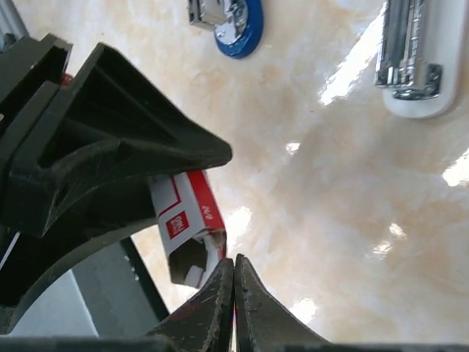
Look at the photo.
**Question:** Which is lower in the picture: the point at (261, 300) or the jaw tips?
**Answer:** the point at (261, 300)

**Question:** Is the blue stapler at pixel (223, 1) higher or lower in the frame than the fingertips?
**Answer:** higher

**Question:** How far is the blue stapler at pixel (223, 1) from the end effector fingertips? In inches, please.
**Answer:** 6.6 inches

